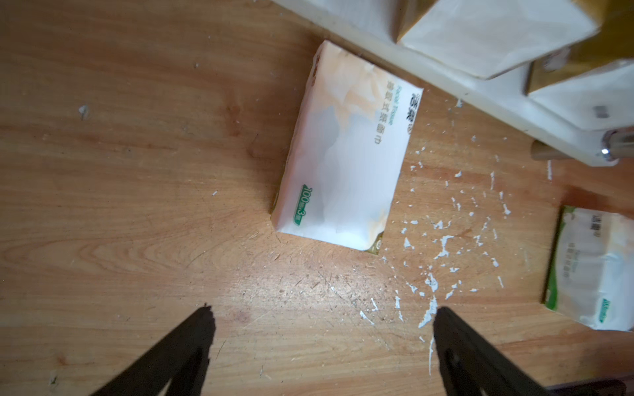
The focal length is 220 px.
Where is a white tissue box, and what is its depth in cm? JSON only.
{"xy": [360, 105], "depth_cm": 16.3}
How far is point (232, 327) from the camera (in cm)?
20.2
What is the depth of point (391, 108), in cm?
17.1
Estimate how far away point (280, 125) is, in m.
0.20
